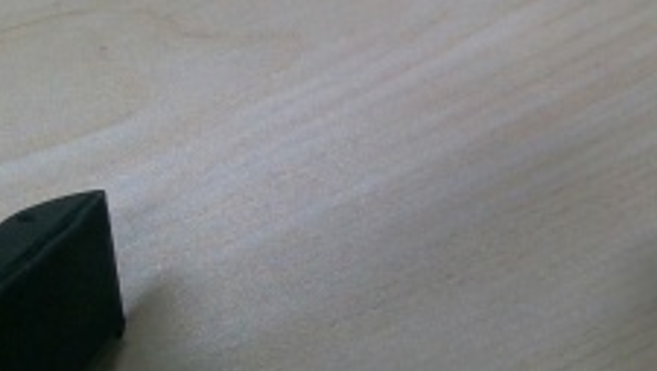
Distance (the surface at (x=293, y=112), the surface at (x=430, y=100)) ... 2.6 cm.
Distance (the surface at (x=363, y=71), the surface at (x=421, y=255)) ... 3.8 cm.
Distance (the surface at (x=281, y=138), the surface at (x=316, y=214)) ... 1.6 cm.
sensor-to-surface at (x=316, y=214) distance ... 11.0 cm.
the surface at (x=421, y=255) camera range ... 10.6 cm.
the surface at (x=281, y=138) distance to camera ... 11.6 cm.
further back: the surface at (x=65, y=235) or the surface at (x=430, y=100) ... The surface at (x=430, y=100).
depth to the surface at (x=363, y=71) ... 12.2 cm.
